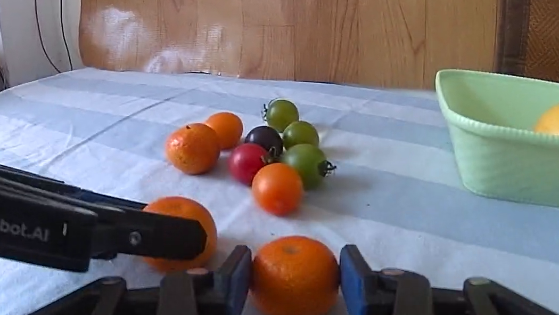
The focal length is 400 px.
Q1. Which vertical line of a 3x3 composition grid lies farther from the light green basket @ (490,113): right or left?
A1. left

Q2. If the camera swivels sideways, in which direction, right or left, is the light green basket @ (490,113) lost before it is ever centred?
A2. left

